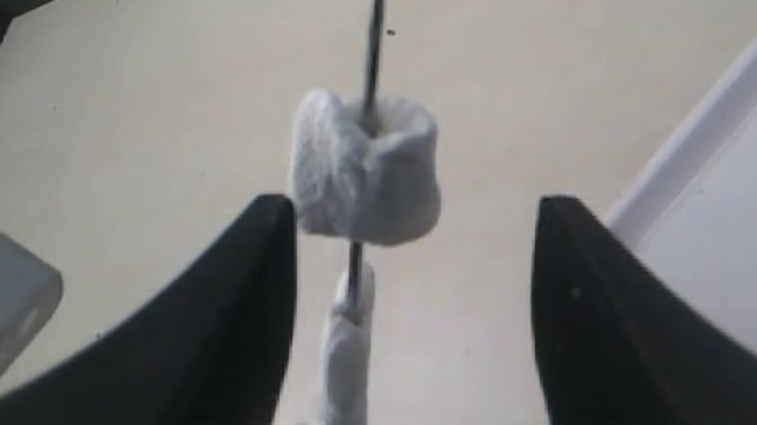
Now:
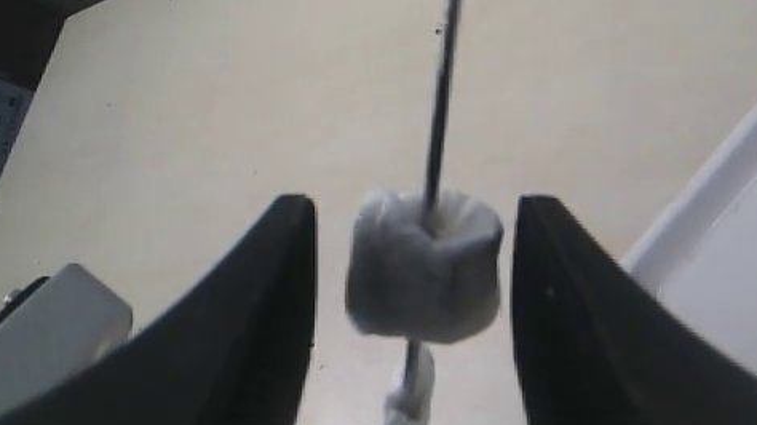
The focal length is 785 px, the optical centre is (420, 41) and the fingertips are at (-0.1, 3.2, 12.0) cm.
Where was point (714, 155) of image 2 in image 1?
[660, 151]
